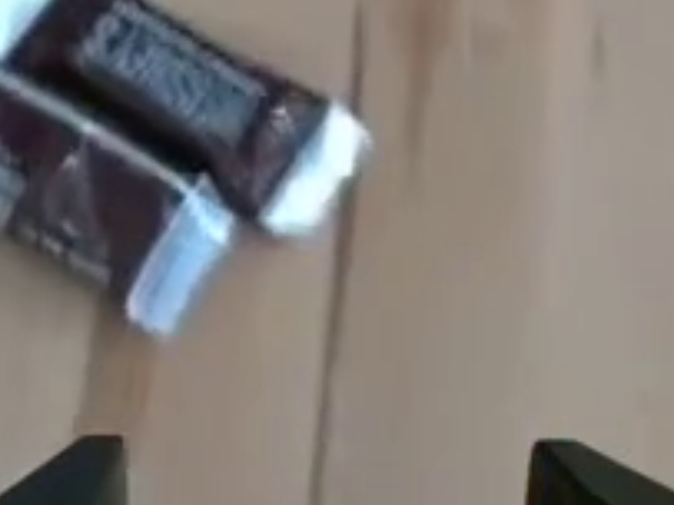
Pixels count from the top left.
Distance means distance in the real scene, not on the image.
Input: Distance, the spot at pixel (343,380) to the spot at pixel (669,300)? Tell me briefly.
Output: ~7.3 cm
Input: Give me the depth of the spot at pixel (343,380). Tell me briefly.
Output: Depth: 20.5 cm.
Input: Give the depth of the spot at pixel (629,393) relative to the camera. Tell me briefly.
Output: 22.0 cm or so.
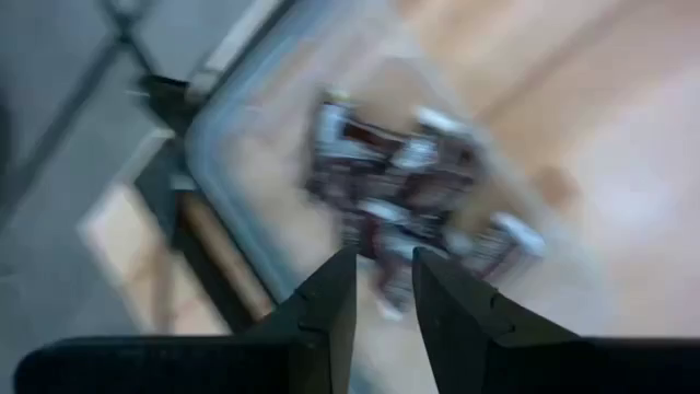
Input: Distance, the spot at pixel (572,50) to the spot at pixel (290,74)? Tell me briefly.
Output: ~19.0 cm
Input: Give me the depth of the spot at pixel (572,50). Tell me briefly.
Output: Depth: 20.5 cm.
Input: Give the depth of the spot at pixel (591,50) relative to the camera. Tell me briefly.
Output: 20.1 cm or so.
